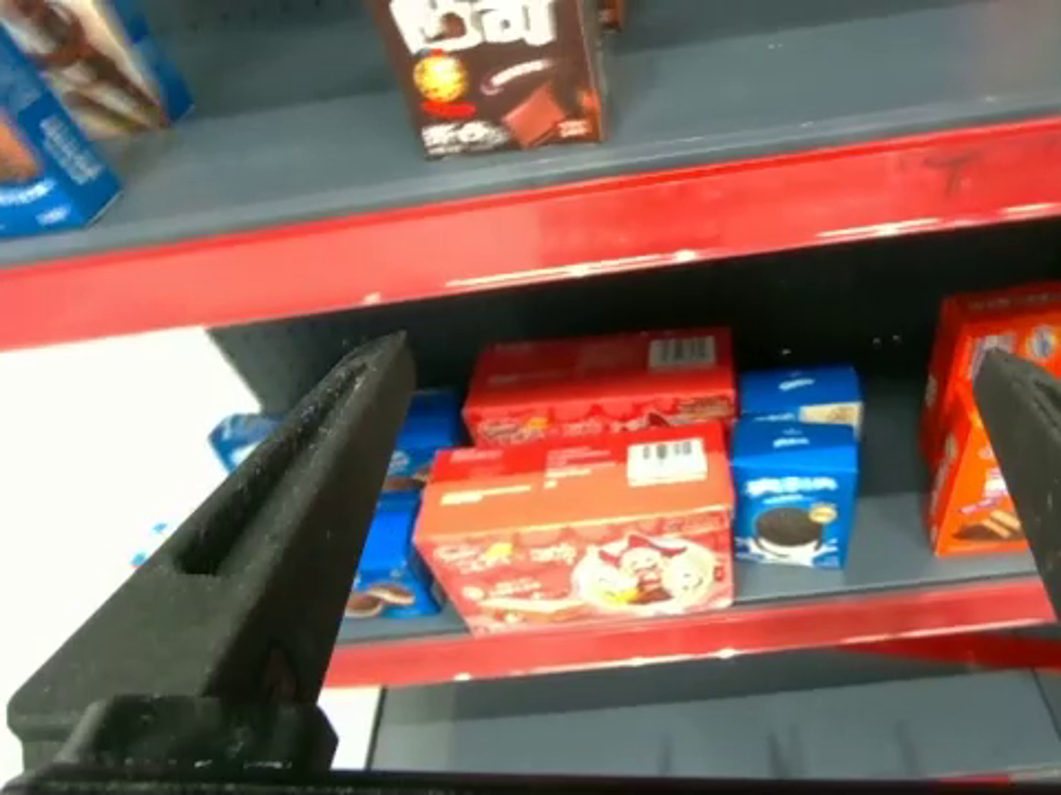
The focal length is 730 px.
- wondering how long the red box at (571, 528) is
Use cm. Roughly is fine. Leave out the unit.
= 22
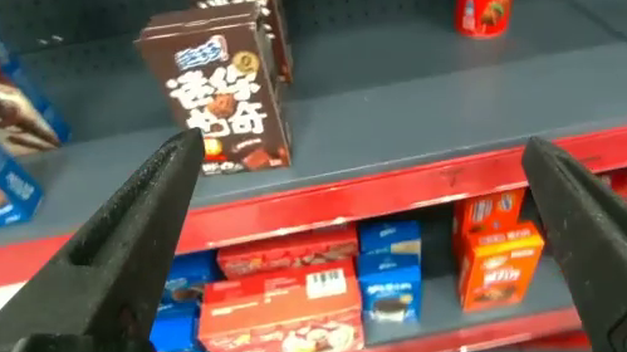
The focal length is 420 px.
- wondering how long the brown biscuit box at (206, 50) is
Use cm. Roughly is fine. Leave out the unit.
= 15
